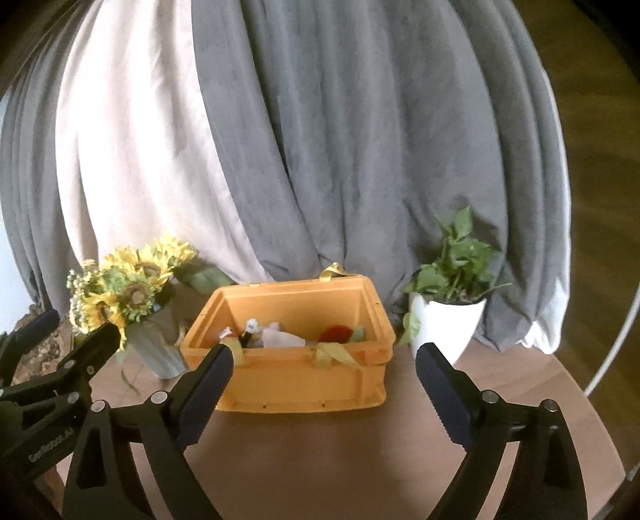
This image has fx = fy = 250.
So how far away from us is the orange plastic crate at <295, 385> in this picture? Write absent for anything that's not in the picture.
12.8 inches
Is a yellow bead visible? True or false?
false
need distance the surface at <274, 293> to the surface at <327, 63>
17.4 inches
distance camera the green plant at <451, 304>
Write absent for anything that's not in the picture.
12.9 inches
